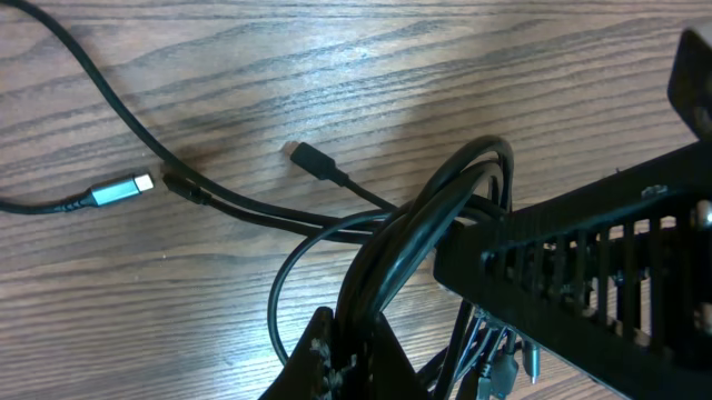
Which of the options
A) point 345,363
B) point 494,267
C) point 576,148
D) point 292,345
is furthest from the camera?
point 576,148

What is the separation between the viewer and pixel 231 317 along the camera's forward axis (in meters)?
0.224

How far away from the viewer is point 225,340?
0.742 feet

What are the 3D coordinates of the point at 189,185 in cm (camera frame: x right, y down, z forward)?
(-9.3, -0.9, 19.9)

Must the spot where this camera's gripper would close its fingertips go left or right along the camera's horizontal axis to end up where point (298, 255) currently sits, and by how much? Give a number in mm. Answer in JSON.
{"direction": "left", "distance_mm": 34}

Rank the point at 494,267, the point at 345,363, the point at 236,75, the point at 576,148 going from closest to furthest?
1. the point at 345,363
2. the point at 494,267
3. the point at 236,75
4. the point at 576,148

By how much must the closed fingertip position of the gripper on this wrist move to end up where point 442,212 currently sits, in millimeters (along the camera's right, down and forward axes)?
(23, -30, 1)

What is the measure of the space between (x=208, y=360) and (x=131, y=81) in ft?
0.553

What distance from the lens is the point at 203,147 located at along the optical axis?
19.8 cm

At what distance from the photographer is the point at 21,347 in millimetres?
198

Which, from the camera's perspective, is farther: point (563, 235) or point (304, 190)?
point (304, 190)

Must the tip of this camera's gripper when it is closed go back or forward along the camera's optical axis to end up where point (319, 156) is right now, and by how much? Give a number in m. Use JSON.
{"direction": "forward", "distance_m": 0.119}

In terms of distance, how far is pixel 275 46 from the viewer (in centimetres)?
19.6

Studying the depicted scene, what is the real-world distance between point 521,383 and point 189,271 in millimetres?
273

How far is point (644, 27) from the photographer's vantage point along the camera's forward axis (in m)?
0.251

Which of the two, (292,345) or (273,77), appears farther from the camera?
(292,345)

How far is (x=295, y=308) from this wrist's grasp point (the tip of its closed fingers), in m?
0.147

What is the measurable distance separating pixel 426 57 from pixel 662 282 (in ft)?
0.571

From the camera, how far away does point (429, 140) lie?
9.07 inches

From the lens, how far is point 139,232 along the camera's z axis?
200 millimetres

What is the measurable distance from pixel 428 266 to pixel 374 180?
0.073 metres

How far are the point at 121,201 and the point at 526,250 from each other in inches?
7.82

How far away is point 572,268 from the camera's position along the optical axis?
9.7 cm

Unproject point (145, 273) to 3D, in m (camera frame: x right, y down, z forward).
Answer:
(-0.121, 0.042, 0.205)

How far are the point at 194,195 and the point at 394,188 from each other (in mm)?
119

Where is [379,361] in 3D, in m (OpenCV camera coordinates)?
(0.004, 0.030, 0.067)

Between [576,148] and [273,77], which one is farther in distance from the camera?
[576,148]
